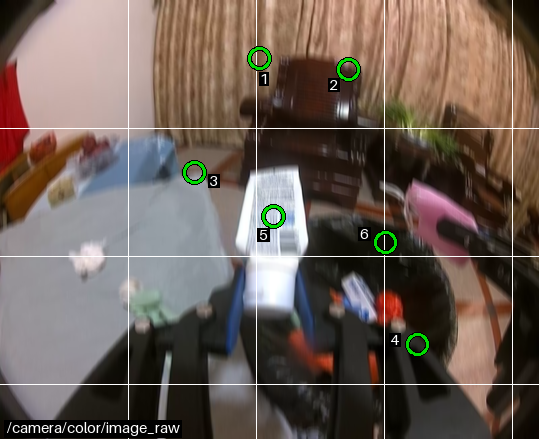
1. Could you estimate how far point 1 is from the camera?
151.5 centimeters.
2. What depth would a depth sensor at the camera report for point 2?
127.1 centimeters.
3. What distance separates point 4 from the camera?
5.2 centimeters.
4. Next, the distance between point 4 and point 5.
11.8 centimeters.
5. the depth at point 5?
14.6 centimeters.
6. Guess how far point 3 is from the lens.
164.0 centimeters.
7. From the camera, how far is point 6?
35.2 centimeters.
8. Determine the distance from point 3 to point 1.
125.0 centimeters.
